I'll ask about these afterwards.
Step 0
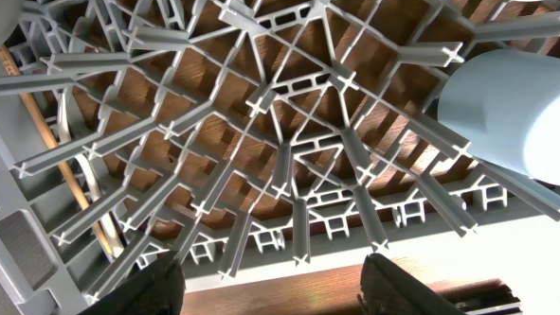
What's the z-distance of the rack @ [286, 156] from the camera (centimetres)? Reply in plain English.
23.0 centimeters from the camera.

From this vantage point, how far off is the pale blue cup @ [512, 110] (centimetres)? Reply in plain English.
Estimated at 16.2 centimeters.

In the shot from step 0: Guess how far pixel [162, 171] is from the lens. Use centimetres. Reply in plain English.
Pixel [162, 171] sits about 27.2 centimeters away.

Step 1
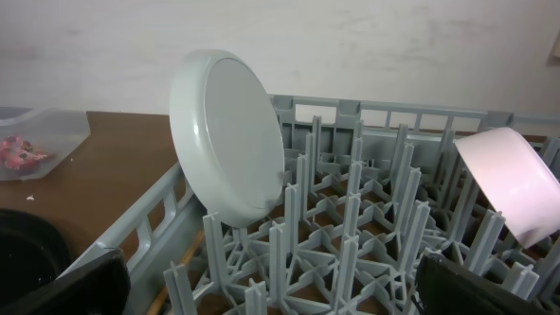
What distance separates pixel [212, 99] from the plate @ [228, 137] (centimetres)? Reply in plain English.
I get 3.6 centimeters.

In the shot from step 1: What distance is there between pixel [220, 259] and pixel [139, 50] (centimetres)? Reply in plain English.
Just about 51.4 centimeters.

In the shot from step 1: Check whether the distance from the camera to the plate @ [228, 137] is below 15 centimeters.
Nope

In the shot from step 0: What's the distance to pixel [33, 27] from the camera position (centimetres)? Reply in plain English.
It's 22.9 centimeters away.

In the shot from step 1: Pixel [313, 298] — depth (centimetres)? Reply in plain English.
Depth: 26.4 centimeters.

